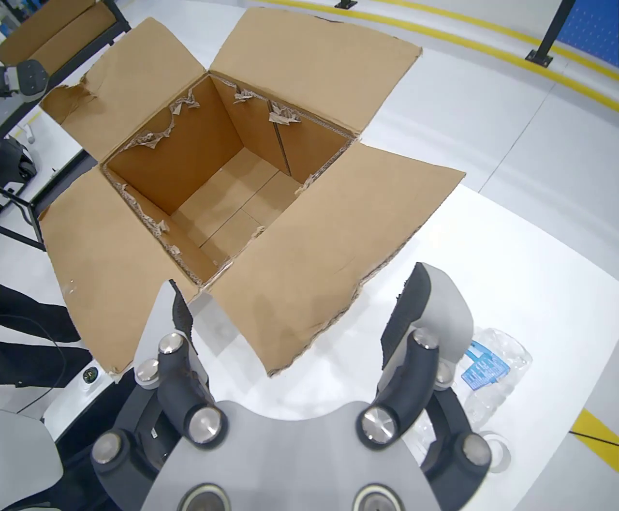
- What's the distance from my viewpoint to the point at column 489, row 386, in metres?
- 0.246m
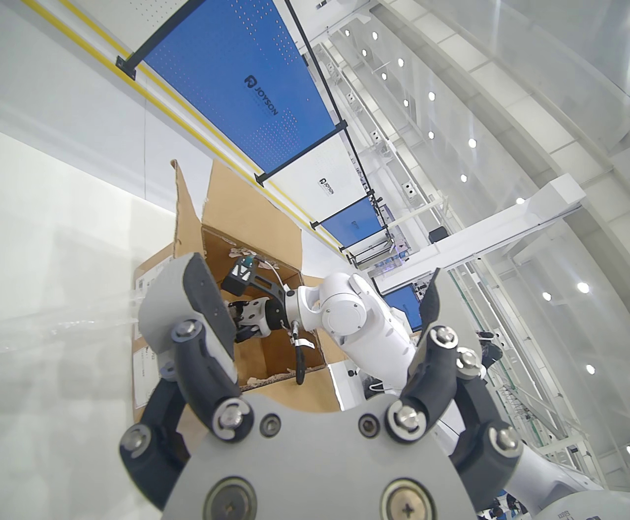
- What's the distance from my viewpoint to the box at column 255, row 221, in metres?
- 0.460m
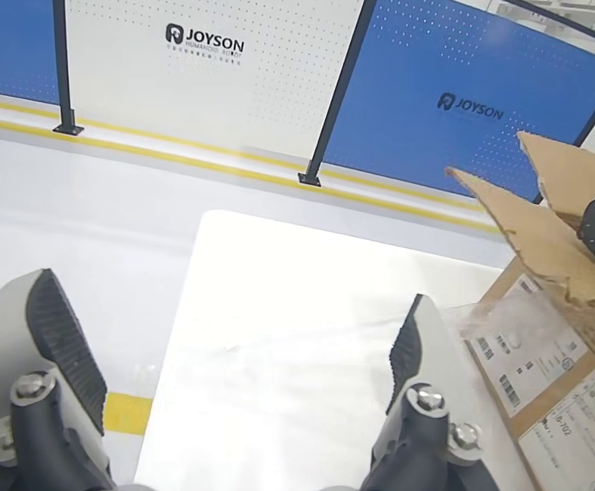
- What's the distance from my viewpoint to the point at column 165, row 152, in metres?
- 2.040m
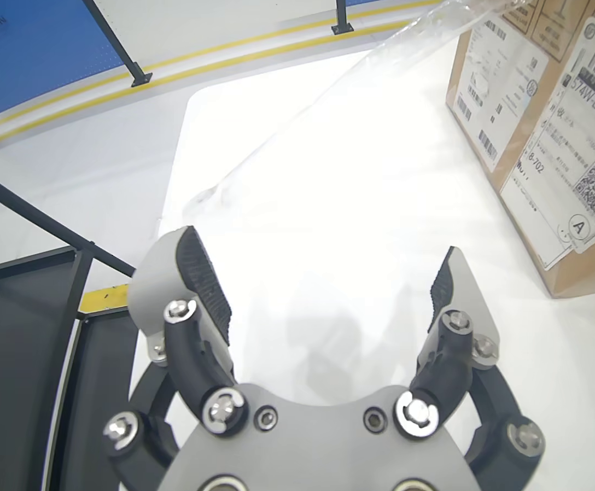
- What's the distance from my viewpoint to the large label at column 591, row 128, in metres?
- 0.113m
